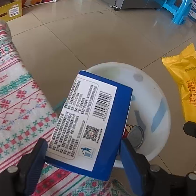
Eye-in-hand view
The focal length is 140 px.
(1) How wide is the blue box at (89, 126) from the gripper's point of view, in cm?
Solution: It measures about 5.5 cm.
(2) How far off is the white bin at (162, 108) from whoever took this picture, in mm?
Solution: 239 mm, roughly.
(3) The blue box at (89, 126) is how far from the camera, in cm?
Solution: It's roughly 11.4 cm from the lens.
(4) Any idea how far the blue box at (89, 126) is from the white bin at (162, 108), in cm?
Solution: Around 19.4 cm, point to point.
